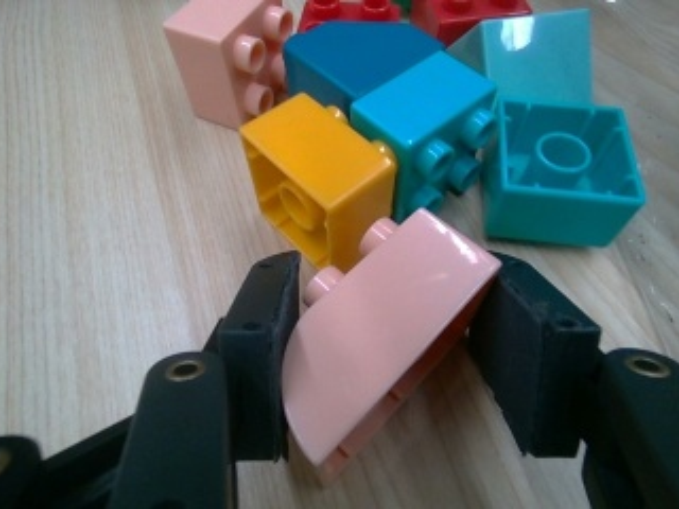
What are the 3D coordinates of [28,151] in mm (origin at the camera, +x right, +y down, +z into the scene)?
(-97, -32, 145)

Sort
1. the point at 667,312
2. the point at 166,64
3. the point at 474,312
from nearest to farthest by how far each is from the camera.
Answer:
the point at 474,312 → the point at 667,312 → the point at 166,64

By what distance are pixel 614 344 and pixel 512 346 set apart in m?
0.052

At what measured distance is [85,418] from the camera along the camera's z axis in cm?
10.2

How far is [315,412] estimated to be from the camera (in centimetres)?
7.0

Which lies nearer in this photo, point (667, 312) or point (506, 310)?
point (506, 310)

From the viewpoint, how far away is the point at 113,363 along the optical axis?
0.357 ft

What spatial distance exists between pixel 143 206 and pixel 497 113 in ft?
0.328

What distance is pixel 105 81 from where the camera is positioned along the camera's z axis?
6.36 inches

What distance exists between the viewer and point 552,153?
4.54 inches

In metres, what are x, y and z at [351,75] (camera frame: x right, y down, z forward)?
(0.003, -0.044, 0.113)

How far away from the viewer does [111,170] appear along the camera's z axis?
0.459 feet

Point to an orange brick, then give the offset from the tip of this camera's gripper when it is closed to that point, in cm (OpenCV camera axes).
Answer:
(317, 191), offset (-1.5, -1.9, -1.7)

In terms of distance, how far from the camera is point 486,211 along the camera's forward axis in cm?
11.9

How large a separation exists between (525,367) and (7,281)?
126 mm

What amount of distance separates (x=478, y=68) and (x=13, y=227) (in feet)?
0.456

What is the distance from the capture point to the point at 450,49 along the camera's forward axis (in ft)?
0.488

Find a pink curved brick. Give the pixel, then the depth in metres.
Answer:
(391,340), 0.072 metres

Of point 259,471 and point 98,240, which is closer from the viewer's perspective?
point 259,471
